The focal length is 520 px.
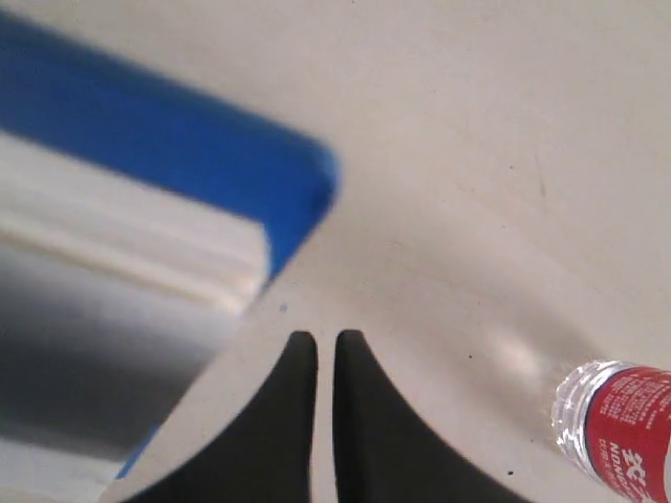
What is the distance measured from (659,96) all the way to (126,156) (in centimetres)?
30.8

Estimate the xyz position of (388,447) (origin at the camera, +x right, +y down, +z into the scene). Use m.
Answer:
(0.008, 0.031, 0.073)

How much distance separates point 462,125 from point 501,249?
0.243 ft

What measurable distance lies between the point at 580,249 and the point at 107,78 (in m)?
0.28

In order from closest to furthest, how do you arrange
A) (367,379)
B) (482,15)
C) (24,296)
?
(367,379)
(24,296)
(482,15)

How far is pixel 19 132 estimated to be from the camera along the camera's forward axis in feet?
0.87

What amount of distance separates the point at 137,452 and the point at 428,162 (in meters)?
0.21

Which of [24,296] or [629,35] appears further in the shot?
[629,35]

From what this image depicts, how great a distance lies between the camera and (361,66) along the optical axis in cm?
29.6

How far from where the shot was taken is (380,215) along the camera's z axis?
285 mm

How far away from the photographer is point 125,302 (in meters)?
0.26

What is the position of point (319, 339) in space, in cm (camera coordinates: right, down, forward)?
(-0.8, 5.8, 27.3)

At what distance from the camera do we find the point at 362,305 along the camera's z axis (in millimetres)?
277

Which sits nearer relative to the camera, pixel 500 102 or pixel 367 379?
pixel 367 379

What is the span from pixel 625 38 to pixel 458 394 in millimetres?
233

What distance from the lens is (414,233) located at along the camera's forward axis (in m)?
0.28

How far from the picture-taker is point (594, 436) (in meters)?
0.24

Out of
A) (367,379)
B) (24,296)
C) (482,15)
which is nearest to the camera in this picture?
(367,379)

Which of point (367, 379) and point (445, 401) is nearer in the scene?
point (367, 379)

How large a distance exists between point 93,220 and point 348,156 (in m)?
0.14

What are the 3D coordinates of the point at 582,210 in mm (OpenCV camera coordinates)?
(141, -11, 295)

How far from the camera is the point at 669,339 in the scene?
0.953ft

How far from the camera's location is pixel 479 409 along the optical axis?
10.83 inches
